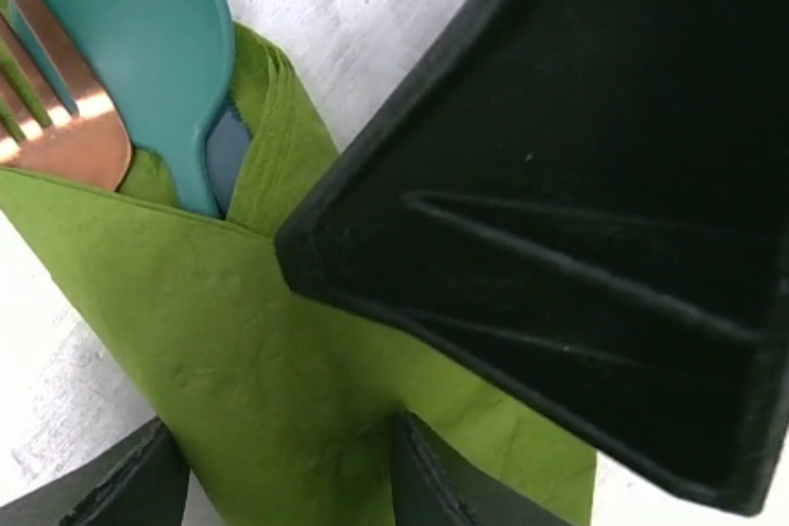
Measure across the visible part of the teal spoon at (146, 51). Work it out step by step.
Real size ≈ 2.8 cm
Edges: (103, 81), (225, 0)
Apparent size = √((225 − 103)² + (81 − 0)²) = 146 px
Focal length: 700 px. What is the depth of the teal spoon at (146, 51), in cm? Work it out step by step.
Distance from the camera = focal length × real size / apparent size = 700 × 2.8 / 146 = 13.4 cm
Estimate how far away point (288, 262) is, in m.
0.115
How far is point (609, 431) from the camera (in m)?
0.085
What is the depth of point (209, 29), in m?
0.125
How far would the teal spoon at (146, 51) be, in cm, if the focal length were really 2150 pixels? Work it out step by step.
Distance from the camera = focal length × real size / apparent size = 2150 × 2.8 / 146 = 41.2 cm
